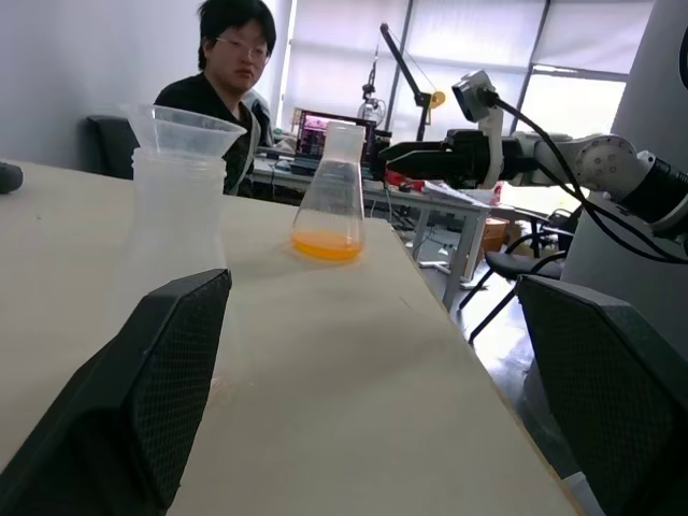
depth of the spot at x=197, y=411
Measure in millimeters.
81 millimeters
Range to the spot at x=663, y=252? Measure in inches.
17.3 inches
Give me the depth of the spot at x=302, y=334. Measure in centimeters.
34.4 centimeters
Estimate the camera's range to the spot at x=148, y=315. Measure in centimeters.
7.0 centimeters
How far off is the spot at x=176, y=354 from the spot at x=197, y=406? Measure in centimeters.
1.6 centimeters
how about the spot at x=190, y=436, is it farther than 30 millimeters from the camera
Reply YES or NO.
YES
